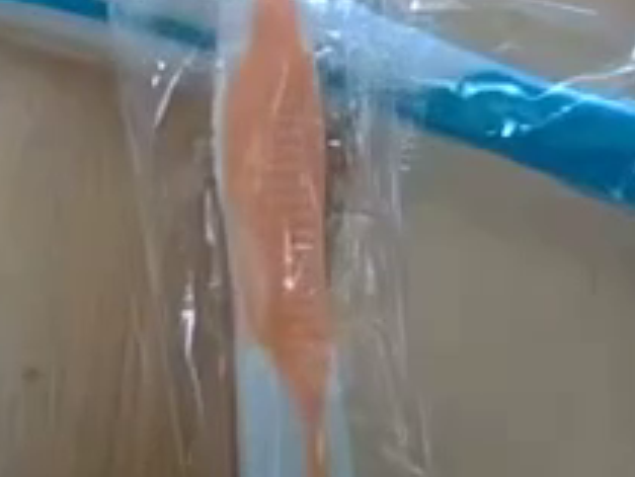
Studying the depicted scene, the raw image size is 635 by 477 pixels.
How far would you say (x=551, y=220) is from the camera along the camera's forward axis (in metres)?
0.125

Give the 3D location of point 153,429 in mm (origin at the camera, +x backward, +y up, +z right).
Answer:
(-108, -21, -18)

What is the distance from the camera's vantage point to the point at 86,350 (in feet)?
0.355

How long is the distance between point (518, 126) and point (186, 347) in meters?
0.044

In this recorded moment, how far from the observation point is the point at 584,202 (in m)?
0.127

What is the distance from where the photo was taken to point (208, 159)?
117 mm

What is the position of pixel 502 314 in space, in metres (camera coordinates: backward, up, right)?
(-0.121, -0.010, 0.022)

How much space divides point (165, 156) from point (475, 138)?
3.5 cm

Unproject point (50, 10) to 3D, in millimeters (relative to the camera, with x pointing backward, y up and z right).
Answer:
(-111, 25, -30)

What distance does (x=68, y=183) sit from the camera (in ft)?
0.368

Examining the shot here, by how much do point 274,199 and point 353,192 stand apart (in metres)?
0.014

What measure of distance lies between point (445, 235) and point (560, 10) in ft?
0.114

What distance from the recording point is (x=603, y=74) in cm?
13.2

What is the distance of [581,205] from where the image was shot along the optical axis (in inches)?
4.99

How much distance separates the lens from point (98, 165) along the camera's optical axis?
0.114 m

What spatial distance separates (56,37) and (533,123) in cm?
5.5

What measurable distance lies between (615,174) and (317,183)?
0.033m

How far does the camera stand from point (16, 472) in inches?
4.07
